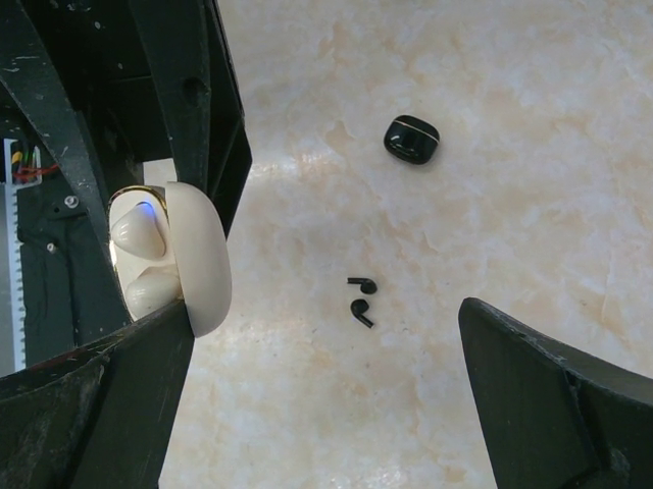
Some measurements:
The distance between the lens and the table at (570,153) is eighteen inches.
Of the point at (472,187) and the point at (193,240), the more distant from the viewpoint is the point at (472,187).
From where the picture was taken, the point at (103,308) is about eighteen inches away.
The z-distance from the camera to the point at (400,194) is eighteen inches.
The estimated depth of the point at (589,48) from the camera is eighteen inches.
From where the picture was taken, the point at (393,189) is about eighteen inches away.
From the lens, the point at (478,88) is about nineteen inches away.
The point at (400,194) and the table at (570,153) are seven inches apart.
